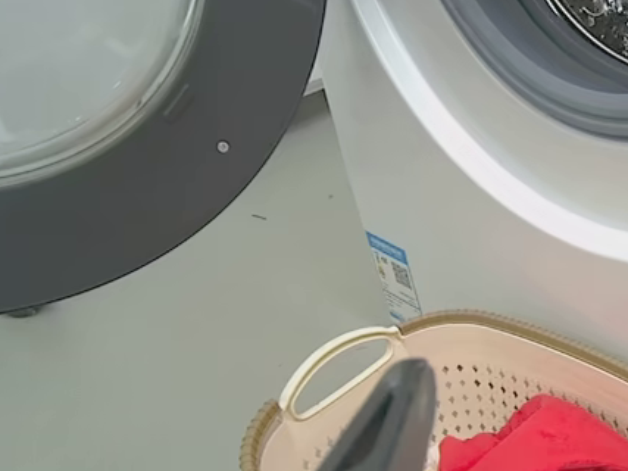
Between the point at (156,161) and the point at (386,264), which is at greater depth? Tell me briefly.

The point at (386,264) is deeper.

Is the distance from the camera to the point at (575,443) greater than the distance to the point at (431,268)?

no

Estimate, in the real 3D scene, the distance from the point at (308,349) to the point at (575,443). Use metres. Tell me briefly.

Roughly 0.450 metres in a straight line.

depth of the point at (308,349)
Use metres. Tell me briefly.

That's 0.816 metres.

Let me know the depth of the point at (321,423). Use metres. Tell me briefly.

That's 0.510 metres.

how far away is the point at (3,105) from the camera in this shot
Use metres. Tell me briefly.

Estimated at 0.456 metres.

